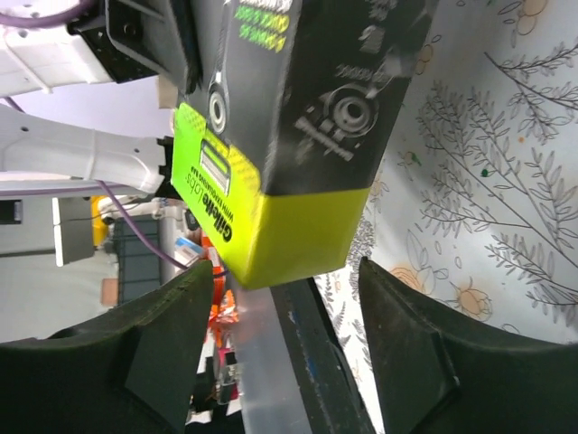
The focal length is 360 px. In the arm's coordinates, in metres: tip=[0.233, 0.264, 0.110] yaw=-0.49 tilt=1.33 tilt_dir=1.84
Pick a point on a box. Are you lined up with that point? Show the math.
Box: pixel (284, 127)
Going straight down, the gripper lands at: (296, 265)
Error right in the image ≈ 0.034 m (as if seen from straight overhead; perspective puts the point's pixel left of the landing spot)
Error up in the image ≈ 0.051 m
Image right, in the arm's axes = (cos(yaw), sin(yaw)) = (cos(-0.49), sin(-0.49)) = (0.882, -0.471)
Image up, in the arm's axes = (-sin(yaw), cos(yaw)) = (0.471, 0.882)
Move = error right × image right + error up × image up = 0.034 × (0.882, -0.471) + 0.051 × (0.471, 0.882) = (0.054, 0.029) m
Goal = tip + move = (0.233, 0.264) + (0.054, 0.029) = (0.287, 0.293) m
Length of the move = √(0.054² + 0.029²) = 0.061 m
Lined up (within 0.02 m)? 0.061 ≥ 0.02, so no
